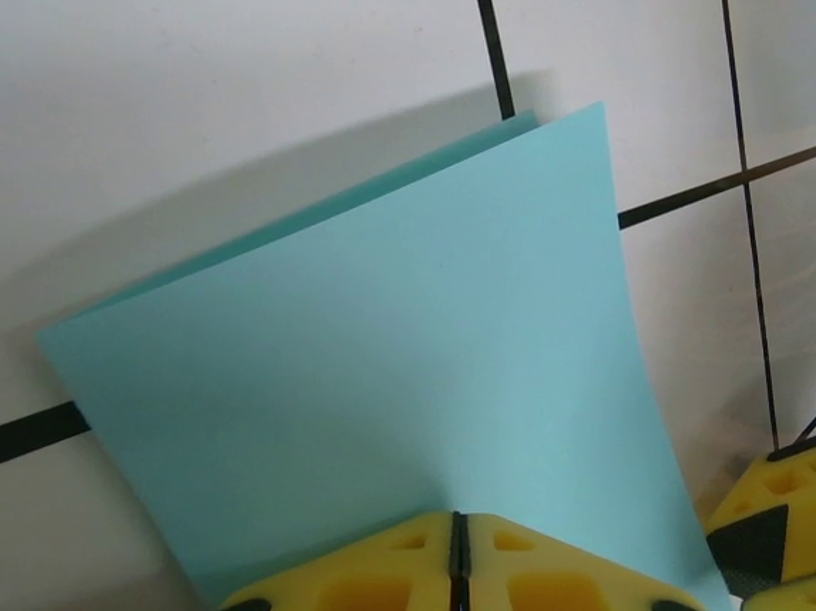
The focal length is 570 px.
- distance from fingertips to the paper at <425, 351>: 3.2 cm
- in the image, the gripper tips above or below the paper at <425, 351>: below
